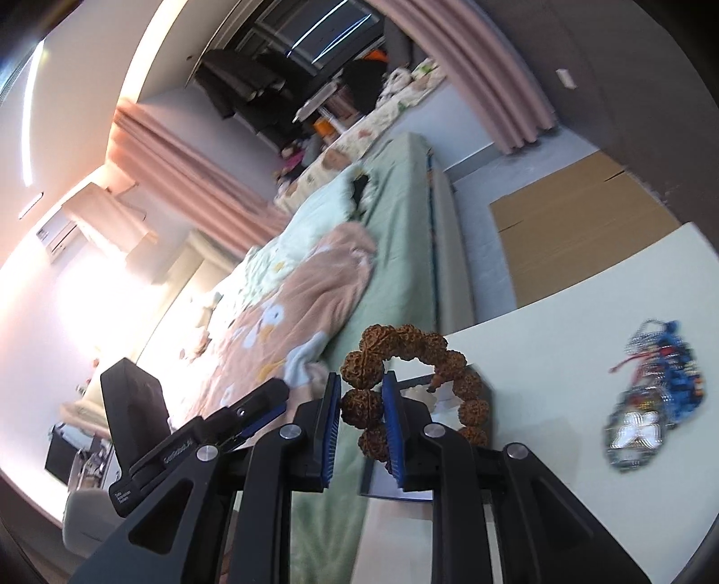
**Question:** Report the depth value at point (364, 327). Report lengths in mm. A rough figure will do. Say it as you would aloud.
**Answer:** Four hundred eighty-nine millimetres

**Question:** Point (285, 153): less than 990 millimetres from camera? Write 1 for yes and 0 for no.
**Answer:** 0

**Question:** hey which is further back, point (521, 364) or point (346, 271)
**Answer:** Point (346, 271)

